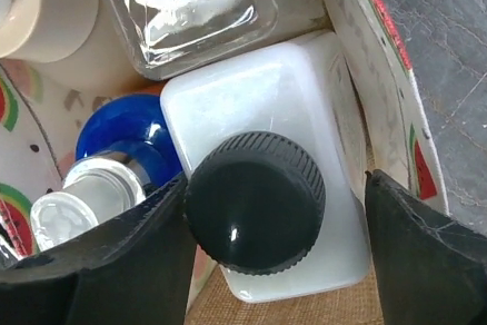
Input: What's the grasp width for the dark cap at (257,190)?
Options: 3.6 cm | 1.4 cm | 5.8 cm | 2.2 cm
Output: 3.6 cm
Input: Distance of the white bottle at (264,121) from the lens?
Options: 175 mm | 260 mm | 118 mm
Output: 118 mm
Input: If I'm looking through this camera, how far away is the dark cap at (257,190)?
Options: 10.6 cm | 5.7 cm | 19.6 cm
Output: 10.6 cm
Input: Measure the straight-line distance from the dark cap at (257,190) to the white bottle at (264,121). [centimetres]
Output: 2.1 cm
